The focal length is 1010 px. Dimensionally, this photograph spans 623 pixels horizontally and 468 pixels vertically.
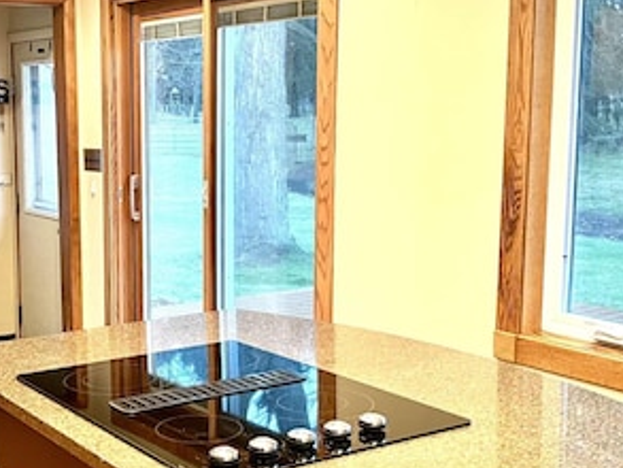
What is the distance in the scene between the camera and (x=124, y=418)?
5.94ft

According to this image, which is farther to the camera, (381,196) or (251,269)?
(251,269)

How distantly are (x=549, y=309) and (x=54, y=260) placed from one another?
3.65 meters

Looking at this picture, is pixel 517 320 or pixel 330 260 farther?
pixel 330 260

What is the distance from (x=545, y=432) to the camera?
181 cm

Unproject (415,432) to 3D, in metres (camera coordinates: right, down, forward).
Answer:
(0.18, 0.35, 1.77)

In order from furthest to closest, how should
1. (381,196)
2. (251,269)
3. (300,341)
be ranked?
1. (251,269)
2. (381,196)
3. (300,341)

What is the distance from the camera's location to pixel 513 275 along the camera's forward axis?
10.4 feet

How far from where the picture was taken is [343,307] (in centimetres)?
386

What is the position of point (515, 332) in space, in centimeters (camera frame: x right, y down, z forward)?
(62, 31, 318)

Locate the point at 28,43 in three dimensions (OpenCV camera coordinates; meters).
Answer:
(-1.74, -1.17, 6.07)

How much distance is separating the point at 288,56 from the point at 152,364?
2223 millimetres

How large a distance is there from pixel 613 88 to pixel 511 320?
2.45 feet

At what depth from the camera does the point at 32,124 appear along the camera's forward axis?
20.4 feet

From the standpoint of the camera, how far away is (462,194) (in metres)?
3.33

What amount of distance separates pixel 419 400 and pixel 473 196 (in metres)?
1.41

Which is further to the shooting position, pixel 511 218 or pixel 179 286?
pixel 179 286

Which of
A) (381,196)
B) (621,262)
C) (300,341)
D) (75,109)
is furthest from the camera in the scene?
(75,109)

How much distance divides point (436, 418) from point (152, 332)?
96 cm

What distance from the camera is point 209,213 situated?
4.67m

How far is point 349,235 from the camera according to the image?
149 inches

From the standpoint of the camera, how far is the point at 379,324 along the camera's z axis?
12.1ft

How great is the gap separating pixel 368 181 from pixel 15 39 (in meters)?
3.38
